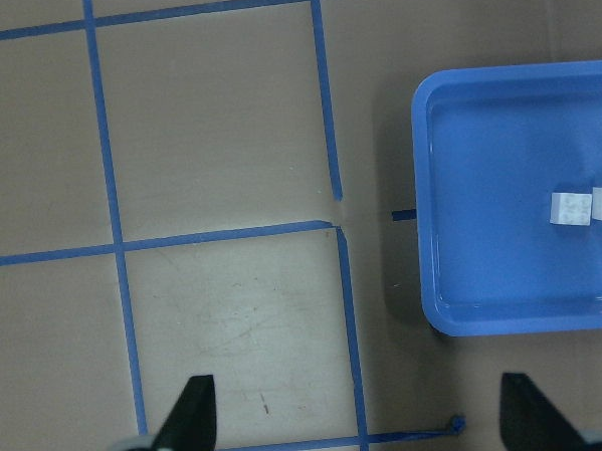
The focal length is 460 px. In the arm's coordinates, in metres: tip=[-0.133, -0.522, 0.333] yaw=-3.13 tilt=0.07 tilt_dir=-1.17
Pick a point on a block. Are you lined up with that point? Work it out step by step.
Block: at (570, 207)
Going straight down, the gripper lands at: (344, 251)
Offset right in the picture ≈ 0.229 m
Offset up in the picture ≈ 0.045 m
Picture right, in the arm's axes = (cos(yaw), sin(yaw)) = (cos(-3.13), sin(-3.13)) = (-1.000, -0.012)
Picture up, in the arm's axes = (-sin(yaw), cos(yaw)) = (0.012, -1.000)
Move = offset right × picture right + offset up × picture up = 0.229 × (-1.000, -0.012) + 0.045 × (0.012, -1.000) = (-0.228, -0.048) m
Target = tip + move = (-0.133, -0.522) + (-0.228, -0.048) = (-0.361, -0.570) m
Distance to move = √((-0.228)² + (-0.048)²) = 0.233 m
Lined up (within 0.02 m)? 0.233 ≥ 0.02, so no
